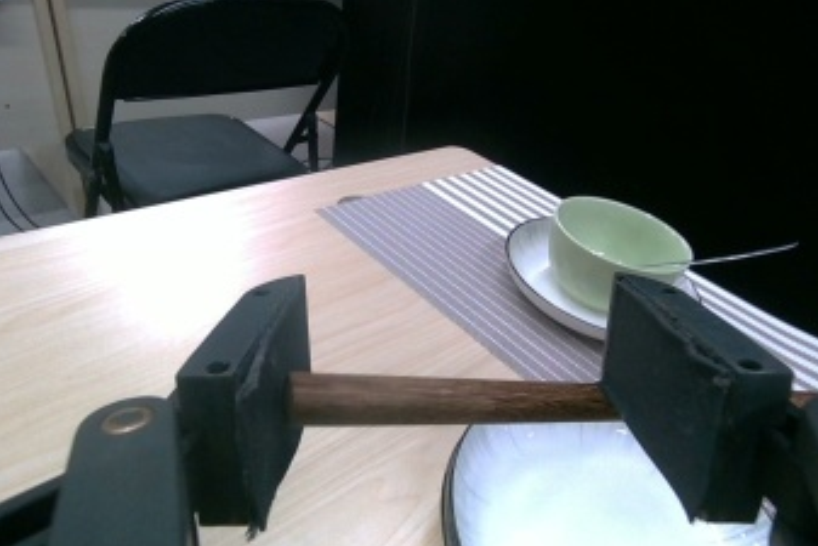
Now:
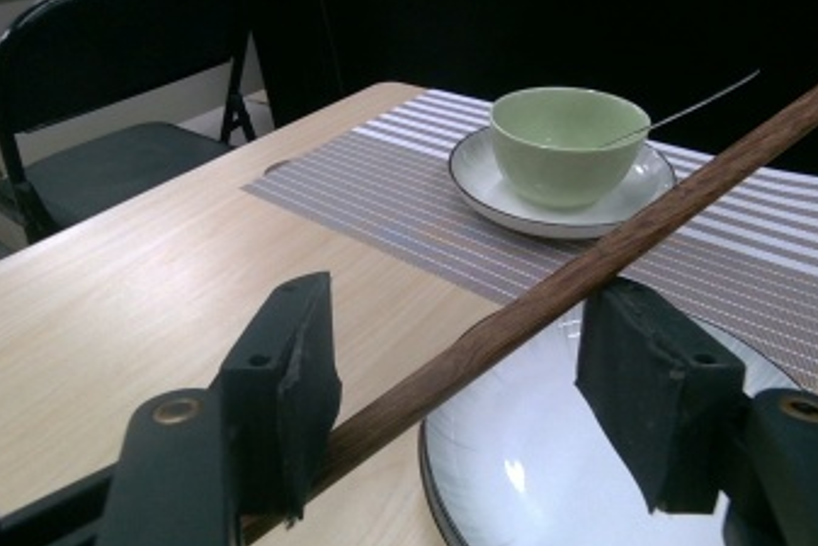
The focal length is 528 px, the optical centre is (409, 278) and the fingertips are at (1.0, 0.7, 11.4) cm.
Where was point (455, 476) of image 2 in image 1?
[468, 520]
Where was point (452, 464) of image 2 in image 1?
[467, 508]
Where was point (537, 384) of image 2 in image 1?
[548, 461]
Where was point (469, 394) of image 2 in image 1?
[490, 452]
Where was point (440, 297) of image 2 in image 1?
[474, 359]
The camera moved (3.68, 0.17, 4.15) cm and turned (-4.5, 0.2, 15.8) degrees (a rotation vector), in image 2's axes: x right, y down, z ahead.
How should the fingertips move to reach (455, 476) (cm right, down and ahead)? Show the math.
In image 1: (468, 520)
Lens distortion: small
Corrected for the turn = (468, 520) rotated by (4.5, -0.2, -15.8) degrees = (521, 448)
Parallax in x = 521 − 455 = 66 px
Pixels from centre = 521 − 409 = 112 px
Depth = (focal length × move right − pixels from centre × move ahead) / parallax = (528 × 3.68 − 112 × 4.15) / 66 = (1943.04 − 464.8) / 66 = 1478.24 / 66 = 22.4 cm
Right of the camera = (x − centre x) × depth / focal length = (455 − 409) × 22.4 / 528 = 2.0 cm
Down from the camera = (y − centre y) × depth / focal length = (476 − 278) × 22.4 / 528 = 8.4 cm
From the fingertips = (right, down, depth) − fingertips = (2.0, 8.4, 22.4) − (1.0, 0.7, 11.4) = (1.0, 7.7, 11.0) cm
Is that point where the fingertips would close? no
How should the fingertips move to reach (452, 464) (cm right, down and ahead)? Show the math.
In image 1: (467, 508)
Lens distortion: small
Corrected for the turn = (467, 508) rotated by (4.5, -0.2, -15.8) degrees = (517, 437)
Parallax in x = 517 − 452 = 65 px
Pixels from centre = 517 − 409 = 108 px
Depth = (focal length × move right − pixels from centre × move ahead) / parallax = (528 × 3.68 − 108 × 4.15) / 65 = (1943.04 − 448.2) / 65 = 1494.84 / 65 = 23.0 cm
Right of the camera = (x − centre x) × depth / focal length = (452 − 409) × 23.0 / 528 = 1.9 cm
Down from the camera = (y − centre y) × depth / focal length = (464 − 278) × 23.0 / 528 = 8.1 cm
From the fingertips = (right, down, depth) − fingertips = (1.9, 8.1, 23.0) − (1.0, 0.7, 11.4) = (0.9, 7.4, 11.6) cm
Is that point where the fingertips would close? no
